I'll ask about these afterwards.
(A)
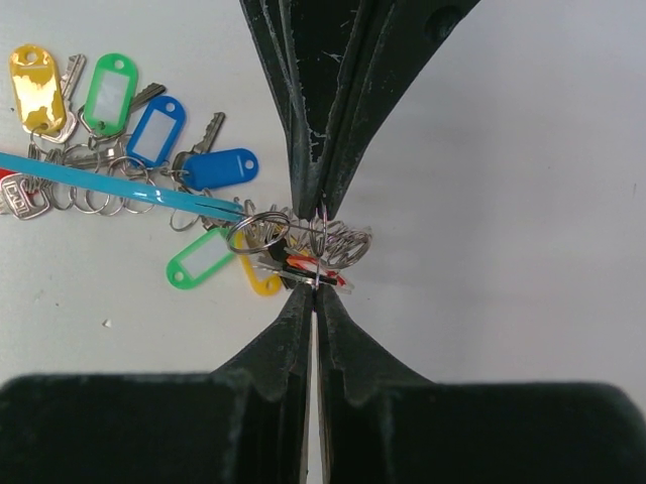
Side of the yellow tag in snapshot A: left.
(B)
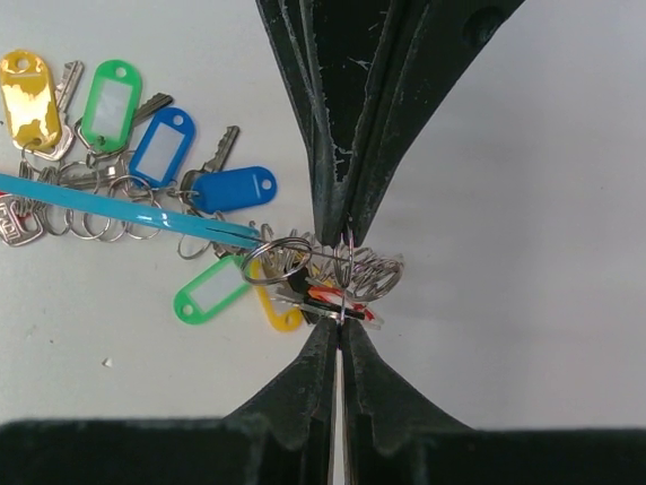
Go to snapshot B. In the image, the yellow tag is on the left.
